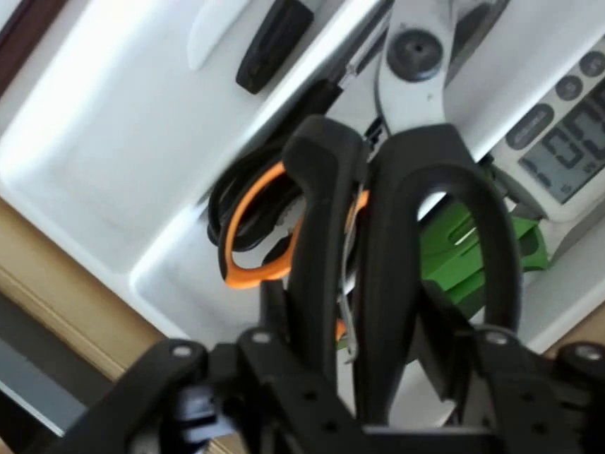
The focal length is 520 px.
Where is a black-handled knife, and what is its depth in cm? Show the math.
Pixel: (277, 46)
Edges: (255, 33), (288, 55)
Apparent span = √((288 − 255)² + (55 − 33)²) = 40 px
True span ≈ 2.0 cm
Depth = focal length × true span / apparent span = 520 × 2.0 / 40 = 26.0 cm
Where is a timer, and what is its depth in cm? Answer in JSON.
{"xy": [594, 121], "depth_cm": 26.3}
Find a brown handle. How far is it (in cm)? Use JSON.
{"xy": [10, 53], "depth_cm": 29.2}
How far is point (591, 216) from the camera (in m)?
0.281
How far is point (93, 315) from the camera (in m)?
0.285
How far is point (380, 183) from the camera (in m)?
0.154
